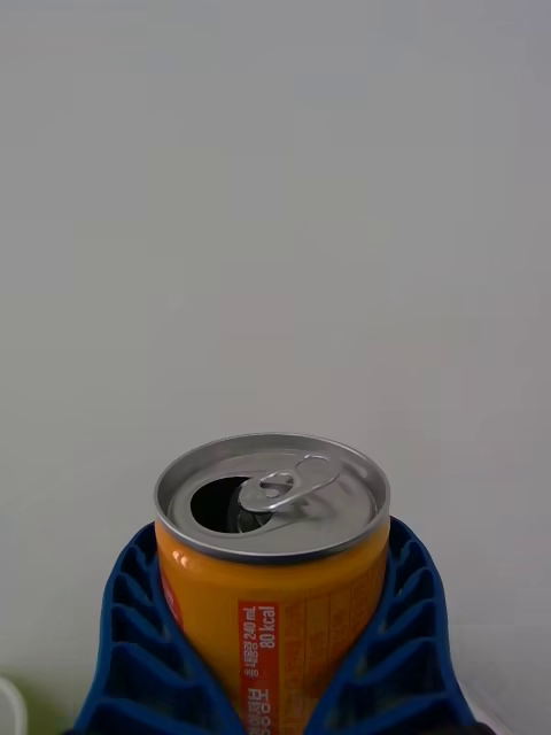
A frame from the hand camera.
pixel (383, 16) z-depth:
268 mm
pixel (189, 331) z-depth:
295 mm
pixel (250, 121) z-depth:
279 mm
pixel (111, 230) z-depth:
291 mm
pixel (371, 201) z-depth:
280 mm
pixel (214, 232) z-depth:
288 mm
